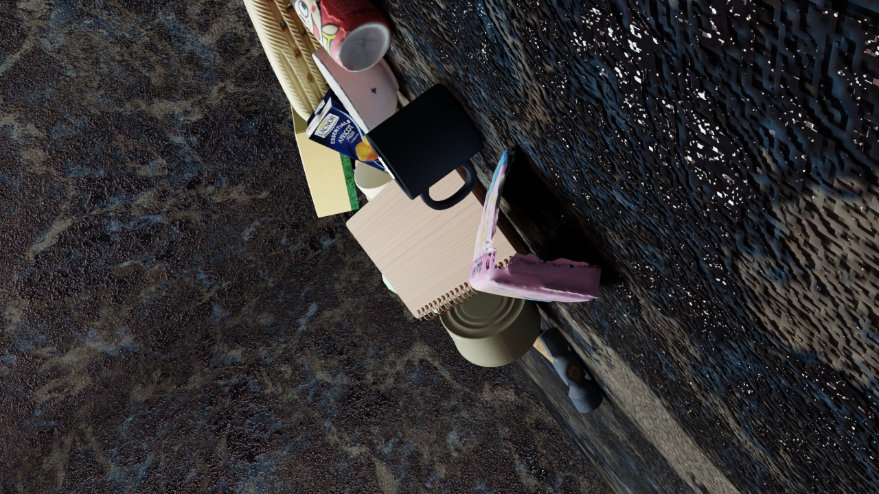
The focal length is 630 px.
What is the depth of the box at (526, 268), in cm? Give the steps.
Edge pixels: (509, 151), (510, 297)
Physical size ≈ 13.1 cm
Apparent size = √((510 − 509)² + (297 − 151)²) = 146 px
Distance from the camera = focal length × physical size ÷ apparent size = 630 × 13.1 ÷ 146 = 56.5 cm
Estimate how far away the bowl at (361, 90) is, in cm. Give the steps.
Edge pixels: (320, 48), (376, 126)
Physical size ≈ 11.1 cm
Apparent size = √((376 − 320)² + (126 − 48)²) = 96 px
Distance from the camera = focal length × physical size ÷ apparent size = 630 × 11.1 ÷ 96 = 72.8 cm
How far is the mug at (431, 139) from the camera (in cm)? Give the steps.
Edge pixels: (401, 108), (465, 197)
Physical size ≈ 9.9 cm
Apparent size = √((465 − 401)² + (197 − 108)²) = 110 px
Distance from the camera = focal length × physical size ÷ apparent size = 630 × 9.9 ÷ 110 = 56.7 cm
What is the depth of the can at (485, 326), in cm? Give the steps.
Edge pixels: (440, 319), (540, 320)
Physical size ≈ 13.8 cm
Apparent size = √((540 − 440)² + (320 − 319)²) = 100 px
Distance from the camera = focal length × physical size ÷ apparent size = 630 × 13.8 ÷ 100 = 86.9 cm
